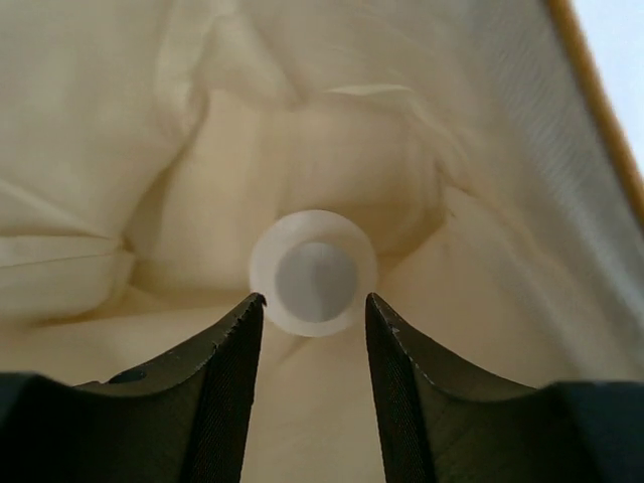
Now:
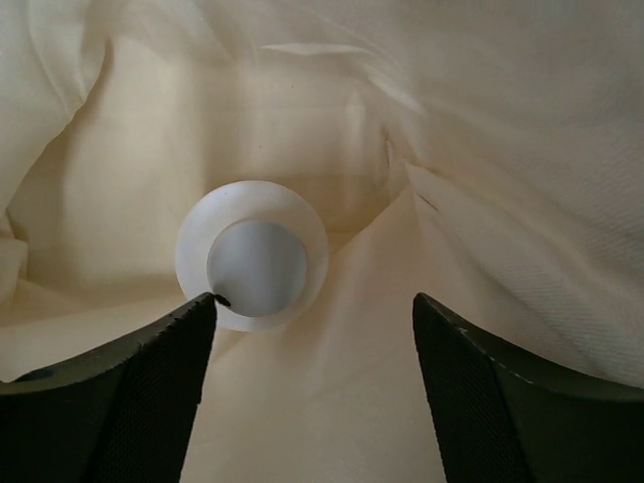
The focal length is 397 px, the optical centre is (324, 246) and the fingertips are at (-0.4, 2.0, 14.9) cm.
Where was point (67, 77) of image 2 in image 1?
[176, 124]
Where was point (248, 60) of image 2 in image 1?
[315, 103]
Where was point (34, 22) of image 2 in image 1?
[159, 81]
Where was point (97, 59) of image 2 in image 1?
[197, 109]
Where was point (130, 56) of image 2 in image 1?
[222, 105]
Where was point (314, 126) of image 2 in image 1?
[371, 159]
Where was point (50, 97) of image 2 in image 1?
[162, 139]
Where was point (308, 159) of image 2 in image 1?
[365, 189]
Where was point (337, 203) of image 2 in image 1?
[392, 229]
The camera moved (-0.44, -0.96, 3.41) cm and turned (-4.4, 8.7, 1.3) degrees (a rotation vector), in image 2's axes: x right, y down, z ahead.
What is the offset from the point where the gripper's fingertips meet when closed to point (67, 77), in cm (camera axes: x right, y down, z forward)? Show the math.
In image 1: (176, 124)
Lens distortion: too large to triangulate
Depth by eye ≈ 21.8 cm
Right of the camera ≈ -14.4 cm
Down from the camera ≈ -9.5 cm
From the fingertips = (right, down, depth) - fingertips = (-14.4, -9.5, 21.8) - (-0.4, 2.0, 14.9) = (-14.0, -11.5, 6.9) cm
Between the fingers? no
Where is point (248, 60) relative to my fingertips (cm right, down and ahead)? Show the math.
In image 1: (315, 103)
Lens distortion: small
Without the rotation = (315, 103) rotated by (4.4, -8.7, -1.3) degrees = (249, 66)
Disparity in y = 66 - 60 = 6 px, too small to triangulate
Depth by eye ≈ 25.4 cm
Right of the camera ≈ -5.0 cm
Down from the camera ≈ -12.0 cm
From the fingertips = (right, down, depth) - fingertips = (-5.0, -12.0, 25.4) - (-0.4, 2.0, 14.9) = (-4.6, -14.0, 10.5) cm
Between the fingers? no
